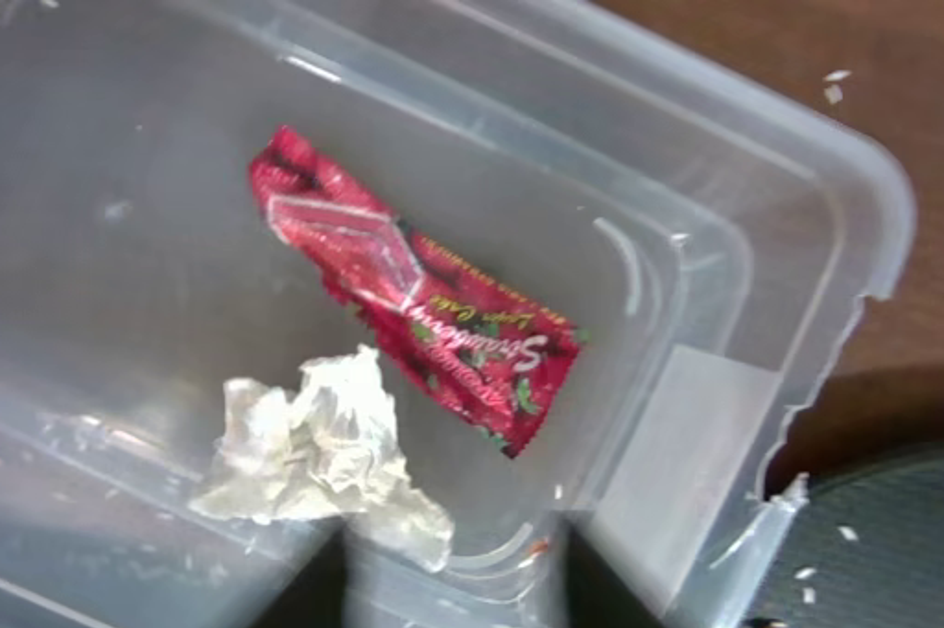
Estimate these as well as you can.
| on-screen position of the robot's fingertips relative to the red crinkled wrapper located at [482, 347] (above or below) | Below |
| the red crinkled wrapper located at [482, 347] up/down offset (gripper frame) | Down by 0.027m |
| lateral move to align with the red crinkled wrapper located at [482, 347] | Right by 0.008m |
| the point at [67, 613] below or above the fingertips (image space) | Below |
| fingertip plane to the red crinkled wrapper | 0.119m |
